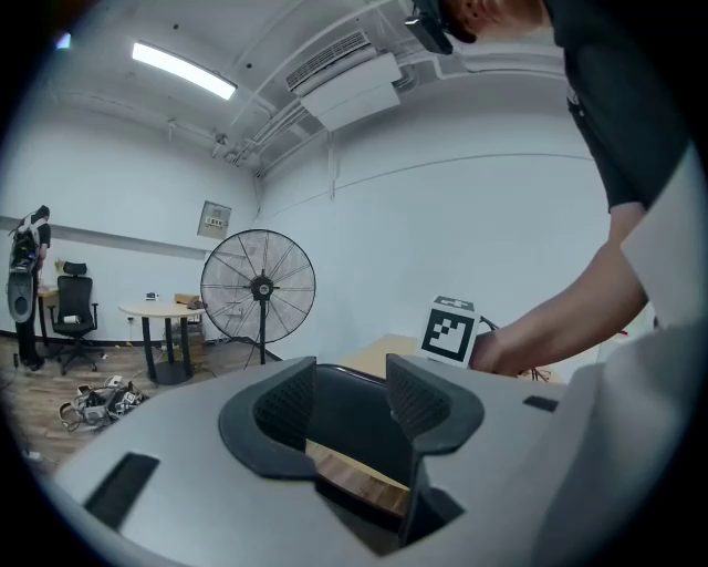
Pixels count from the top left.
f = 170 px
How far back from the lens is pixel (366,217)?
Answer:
Approximately 1.50 metres
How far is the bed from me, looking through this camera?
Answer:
Bed not found
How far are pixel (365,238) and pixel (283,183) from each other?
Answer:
Approximately 1.91 metres
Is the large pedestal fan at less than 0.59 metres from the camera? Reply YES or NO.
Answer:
NO
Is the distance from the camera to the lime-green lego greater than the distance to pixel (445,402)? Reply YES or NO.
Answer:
Lime-green lego not found
